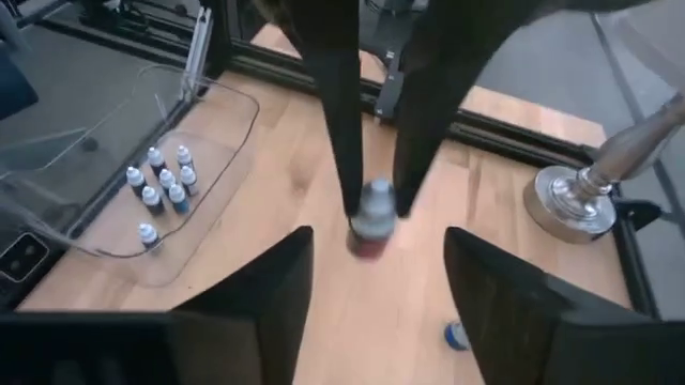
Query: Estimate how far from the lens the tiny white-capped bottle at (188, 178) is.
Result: 0.447 m
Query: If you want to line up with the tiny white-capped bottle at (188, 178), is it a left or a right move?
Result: left
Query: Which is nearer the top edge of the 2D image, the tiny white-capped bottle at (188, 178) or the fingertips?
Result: the tiny white-capped bottle at (188, 178)
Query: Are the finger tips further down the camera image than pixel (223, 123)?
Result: yes
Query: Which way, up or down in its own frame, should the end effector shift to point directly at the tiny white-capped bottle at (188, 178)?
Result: down
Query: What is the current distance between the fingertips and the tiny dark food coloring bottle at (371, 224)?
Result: 0.020 m
